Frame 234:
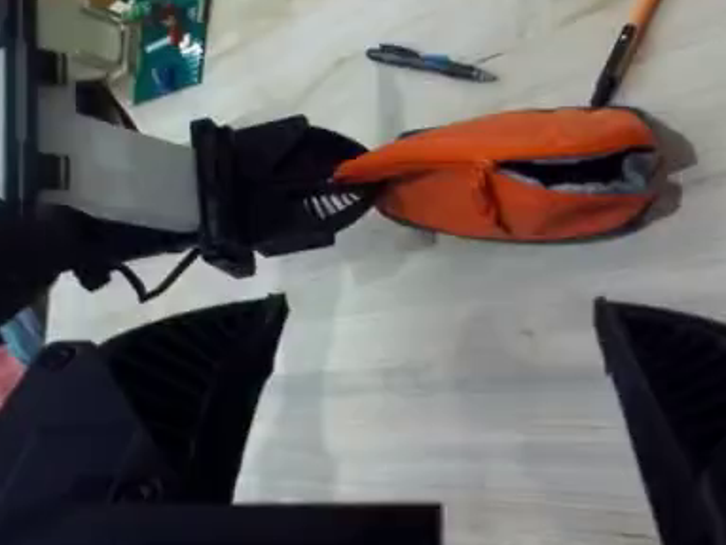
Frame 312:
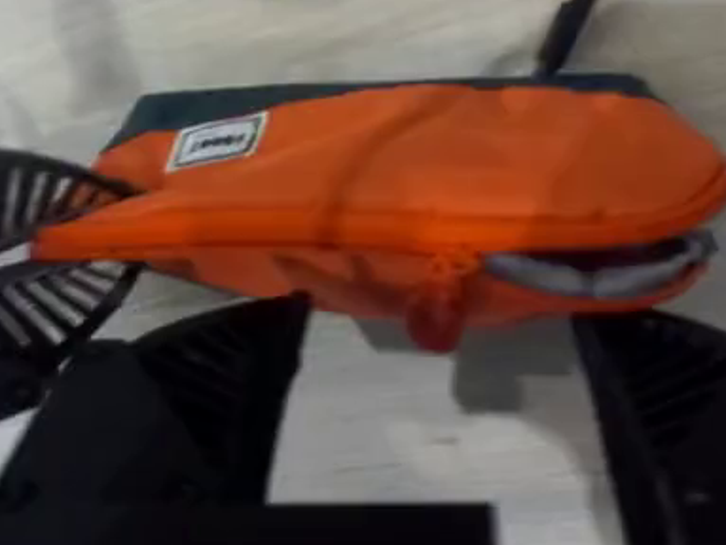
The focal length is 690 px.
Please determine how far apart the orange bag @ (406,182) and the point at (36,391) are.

About 13cm.

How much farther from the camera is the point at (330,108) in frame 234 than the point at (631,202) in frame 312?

45cm.

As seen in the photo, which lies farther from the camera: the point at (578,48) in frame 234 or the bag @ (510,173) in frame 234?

The point at (578,48) in frame 234.

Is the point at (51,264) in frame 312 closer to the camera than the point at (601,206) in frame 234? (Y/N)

Y.

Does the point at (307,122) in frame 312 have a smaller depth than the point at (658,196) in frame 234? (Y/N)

Y.

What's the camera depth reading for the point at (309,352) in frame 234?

About 63cm.

